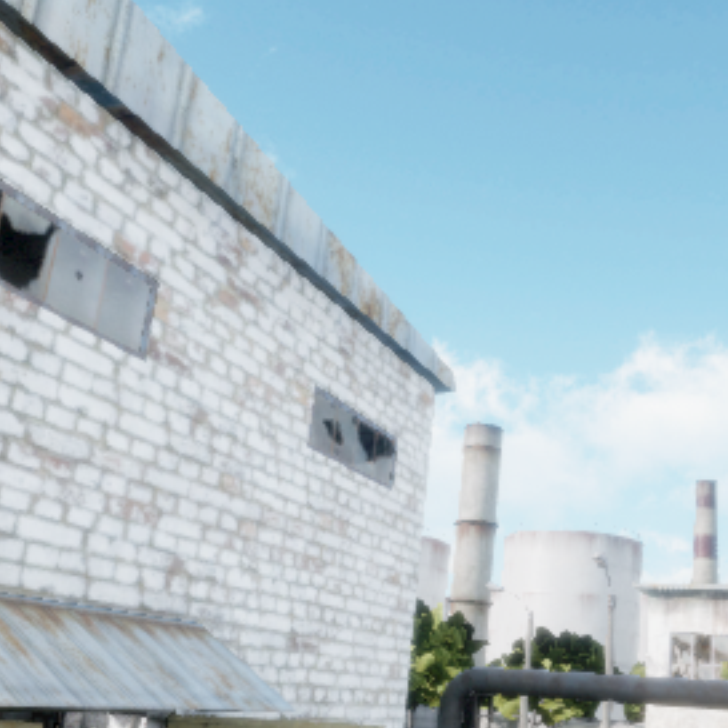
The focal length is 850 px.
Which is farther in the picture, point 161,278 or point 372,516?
point 372,516

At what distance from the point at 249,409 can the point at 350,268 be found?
349 centimetres

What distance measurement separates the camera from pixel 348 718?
46.3ft

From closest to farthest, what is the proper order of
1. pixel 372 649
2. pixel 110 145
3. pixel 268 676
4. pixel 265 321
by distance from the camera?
pixel 110 145, pixel 268 676, pixel 265 321, pixel 372 649

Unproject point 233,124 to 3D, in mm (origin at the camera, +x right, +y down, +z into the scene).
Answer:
(-1604, -3091, 12678)

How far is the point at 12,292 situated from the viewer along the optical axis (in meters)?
9.73

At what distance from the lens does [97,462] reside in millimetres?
10305

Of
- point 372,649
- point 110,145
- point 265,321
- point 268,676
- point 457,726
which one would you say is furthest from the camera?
point 457,726

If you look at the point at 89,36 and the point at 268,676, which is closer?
the point at 89,36

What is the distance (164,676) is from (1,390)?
131 inches

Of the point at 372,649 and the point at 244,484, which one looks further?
the point at 372,649

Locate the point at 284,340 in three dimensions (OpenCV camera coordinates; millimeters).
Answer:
(-1102, -253, 13670)

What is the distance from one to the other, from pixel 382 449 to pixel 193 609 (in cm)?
674

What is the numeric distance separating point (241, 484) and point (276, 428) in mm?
1183

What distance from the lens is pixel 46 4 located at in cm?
1019

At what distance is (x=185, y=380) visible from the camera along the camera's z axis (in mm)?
11703

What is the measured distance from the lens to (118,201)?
11117 mm

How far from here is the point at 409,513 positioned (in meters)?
16.7

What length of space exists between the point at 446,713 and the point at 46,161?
13684 millimetres

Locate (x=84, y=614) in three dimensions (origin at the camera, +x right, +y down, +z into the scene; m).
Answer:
(-2.95, 2.78, 9.60)

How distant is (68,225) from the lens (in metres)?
10.5

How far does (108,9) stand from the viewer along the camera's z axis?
10.9 m

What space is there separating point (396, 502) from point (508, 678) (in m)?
5.21
